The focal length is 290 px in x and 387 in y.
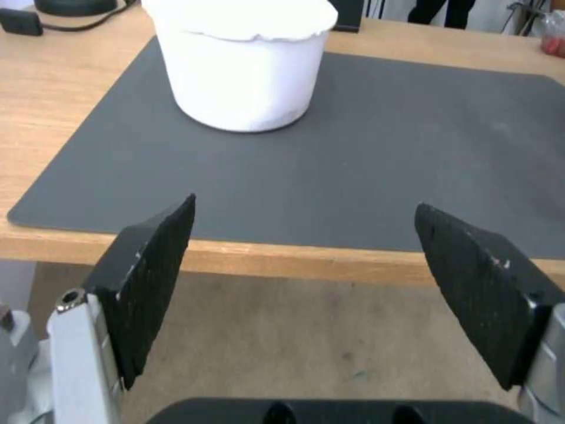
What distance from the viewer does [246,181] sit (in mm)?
286

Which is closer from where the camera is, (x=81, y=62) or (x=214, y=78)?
(x=214, y=78)

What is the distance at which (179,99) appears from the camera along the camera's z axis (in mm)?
341

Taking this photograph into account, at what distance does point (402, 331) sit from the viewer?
3.441 feet

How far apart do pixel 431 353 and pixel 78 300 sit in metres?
1.158

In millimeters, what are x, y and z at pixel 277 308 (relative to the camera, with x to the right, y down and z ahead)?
(-8, 262, 1061)

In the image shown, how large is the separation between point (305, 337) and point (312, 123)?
0.754 metres

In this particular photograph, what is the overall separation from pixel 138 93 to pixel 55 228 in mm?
192

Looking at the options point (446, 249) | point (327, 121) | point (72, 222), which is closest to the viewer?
point (446, 249)

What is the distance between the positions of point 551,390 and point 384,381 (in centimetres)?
98.0

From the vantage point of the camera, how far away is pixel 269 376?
0.912 metres

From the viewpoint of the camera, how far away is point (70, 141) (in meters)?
0.299

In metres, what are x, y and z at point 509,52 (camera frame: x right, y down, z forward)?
(0.544, -0.285, 0.671)

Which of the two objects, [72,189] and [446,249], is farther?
[72,189]

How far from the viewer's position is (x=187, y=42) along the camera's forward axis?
279mm

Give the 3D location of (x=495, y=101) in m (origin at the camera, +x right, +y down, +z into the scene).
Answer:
(0.353, -0.137, 0.465)

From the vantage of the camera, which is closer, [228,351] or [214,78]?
[214,78]

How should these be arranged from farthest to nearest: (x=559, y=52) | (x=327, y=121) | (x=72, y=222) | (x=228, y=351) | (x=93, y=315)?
(x=228, y=351), (x=559, y=52), (x=327, y=121), (x=72, y=222), (x=93, y=315)

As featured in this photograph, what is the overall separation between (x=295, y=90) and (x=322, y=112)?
0.074m

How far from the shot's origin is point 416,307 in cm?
112.0

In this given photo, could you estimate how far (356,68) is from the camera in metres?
0.502

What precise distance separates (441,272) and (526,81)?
0.627m

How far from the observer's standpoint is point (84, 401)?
0.194 feet
